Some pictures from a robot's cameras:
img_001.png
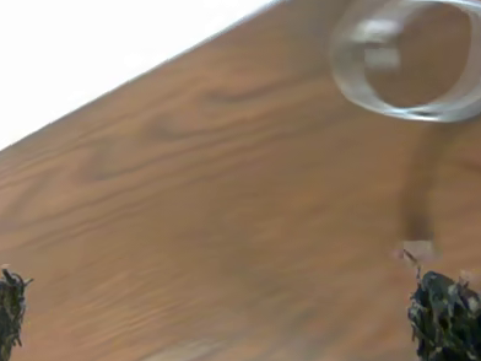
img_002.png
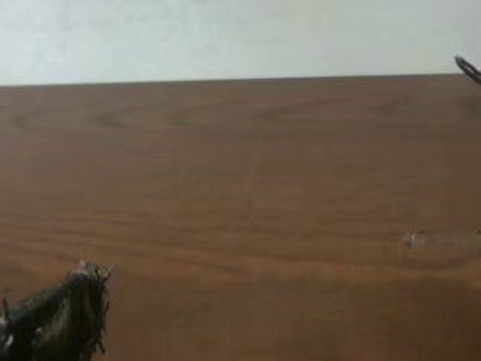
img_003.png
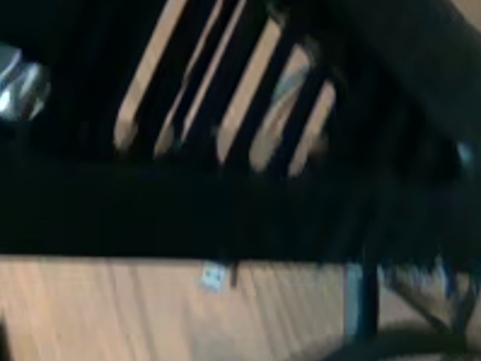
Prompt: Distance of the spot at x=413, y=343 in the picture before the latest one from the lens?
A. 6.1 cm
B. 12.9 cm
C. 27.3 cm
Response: C. 27.3 cm

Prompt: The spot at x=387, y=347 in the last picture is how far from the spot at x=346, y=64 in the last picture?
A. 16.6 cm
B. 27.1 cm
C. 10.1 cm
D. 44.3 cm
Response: B. 27.1 cm

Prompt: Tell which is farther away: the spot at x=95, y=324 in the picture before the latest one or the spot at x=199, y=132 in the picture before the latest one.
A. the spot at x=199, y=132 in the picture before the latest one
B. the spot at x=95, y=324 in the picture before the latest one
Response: A. the spot at x=199, y=132 in the picture before the latest one

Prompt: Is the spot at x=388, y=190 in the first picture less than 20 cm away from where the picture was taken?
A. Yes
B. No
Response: B. No

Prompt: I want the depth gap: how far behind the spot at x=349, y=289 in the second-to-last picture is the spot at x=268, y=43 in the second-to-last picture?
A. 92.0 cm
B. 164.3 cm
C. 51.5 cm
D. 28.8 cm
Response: D. 28.8 cm

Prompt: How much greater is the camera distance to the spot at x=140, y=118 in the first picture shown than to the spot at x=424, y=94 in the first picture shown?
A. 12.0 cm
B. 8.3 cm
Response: B. 8.3 cm

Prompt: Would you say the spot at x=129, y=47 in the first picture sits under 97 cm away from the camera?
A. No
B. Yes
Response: B. Yes

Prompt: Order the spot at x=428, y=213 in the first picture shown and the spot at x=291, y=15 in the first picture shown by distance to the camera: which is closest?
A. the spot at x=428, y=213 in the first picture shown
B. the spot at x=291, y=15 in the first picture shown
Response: A. the spot at x=428, y=213 in the first picture shown

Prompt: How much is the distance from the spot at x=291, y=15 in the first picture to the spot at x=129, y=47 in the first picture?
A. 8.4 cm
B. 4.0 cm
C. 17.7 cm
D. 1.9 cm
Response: C. 17.7 cm

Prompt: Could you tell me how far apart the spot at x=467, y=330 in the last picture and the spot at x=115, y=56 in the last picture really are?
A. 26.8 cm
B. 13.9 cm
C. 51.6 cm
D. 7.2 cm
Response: A. 26.8 cm

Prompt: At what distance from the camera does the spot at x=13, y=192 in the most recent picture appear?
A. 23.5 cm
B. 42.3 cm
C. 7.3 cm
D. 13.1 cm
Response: C. 7.3 cm

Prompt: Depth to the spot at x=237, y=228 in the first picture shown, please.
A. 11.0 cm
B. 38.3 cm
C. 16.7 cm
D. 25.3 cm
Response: B. 38.3 cm

